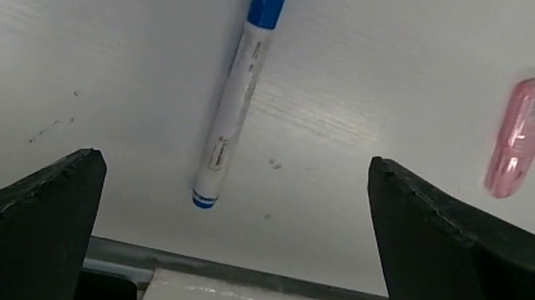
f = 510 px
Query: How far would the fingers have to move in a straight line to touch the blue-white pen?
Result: Approx. 12.0 cm.
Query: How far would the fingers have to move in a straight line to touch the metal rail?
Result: Approx. 20.8 cm.
